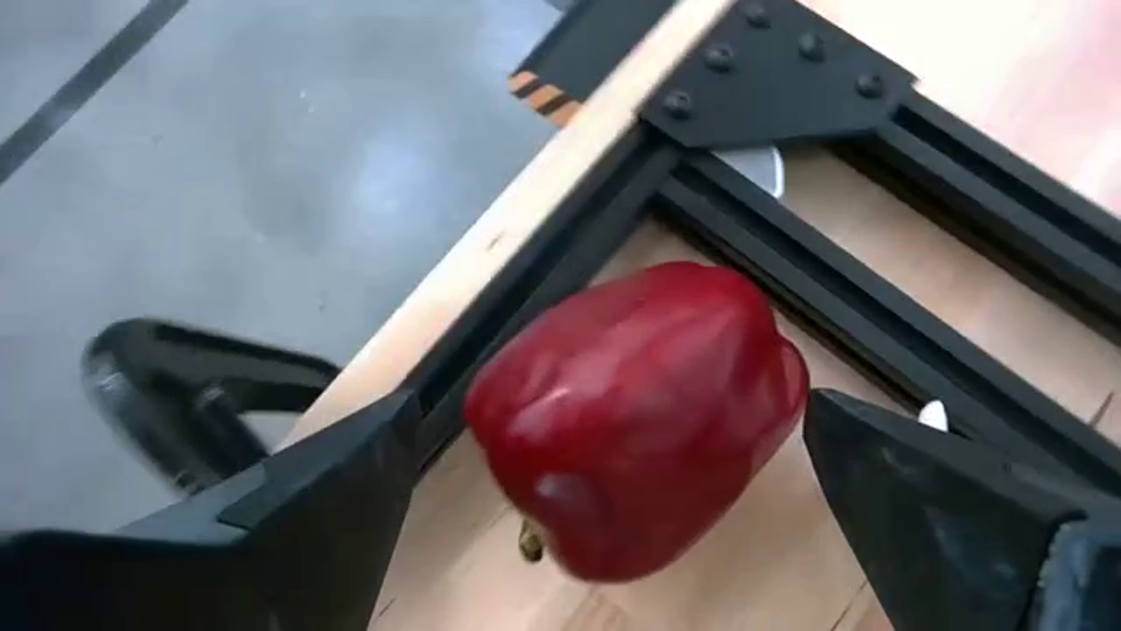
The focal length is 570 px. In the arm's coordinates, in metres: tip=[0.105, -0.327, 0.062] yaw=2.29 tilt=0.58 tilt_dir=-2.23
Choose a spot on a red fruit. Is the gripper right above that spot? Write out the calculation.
Red fruit: at (636, 402)
Spot straight below the gripper: (628, 416)
Gap right in the picture ≈ 0.002 m
Gap up in the picture ≈ 0.002 m
Picture right, in the arm's axes = (cos(yaw), sin(yaw)) = (cos(2.29), sin(2.29)) = (-0.659, 0.752)
Picture up, in the arm's axes = (-sin(yaw), cos(yaw)) = (-0.752, -0.659)
Move = gap right × picture right + gap up × picture up = 0.002 × (-0.659, 0.752) + 0.002 × (-0.752, -0.659) = (-0.003, 0.000) m
New position = tip + move = (0.105, -0.327) + (-0.003, 0.000) = (0.102, -0.327) m
Length of the move = √((-0.003)² + 0.000²) = 0.003 m
Lined up (within 0.02 m)? 0.003 < 0.02, so yes
